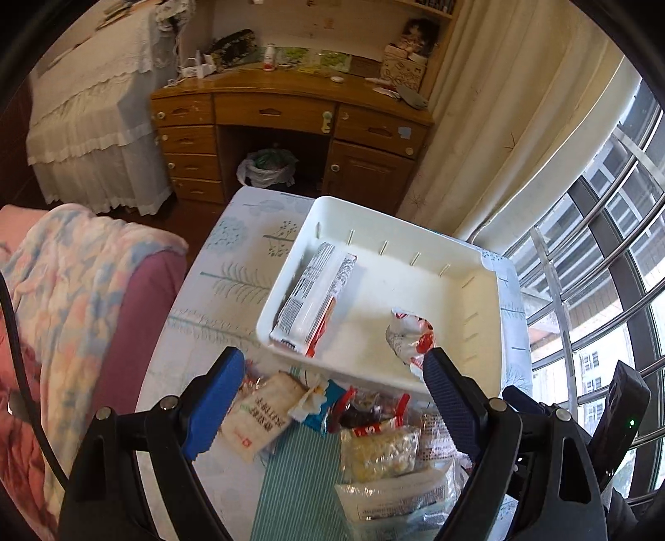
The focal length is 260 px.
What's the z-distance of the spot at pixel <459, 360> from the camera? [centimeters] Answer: about 36.2 cm
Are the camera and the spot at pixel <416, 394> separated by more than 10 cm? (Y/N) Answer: Y
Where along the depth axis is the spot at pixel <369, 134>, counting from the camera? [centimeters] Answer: about 85.0 cm
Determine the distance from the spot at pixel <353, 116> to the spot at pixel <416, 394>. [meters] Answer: about 0.878 m
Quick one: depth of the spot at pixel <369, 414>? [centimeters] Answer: about 26.7 cm
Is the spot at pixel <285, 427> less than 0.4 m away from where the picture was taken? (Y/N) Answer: Y
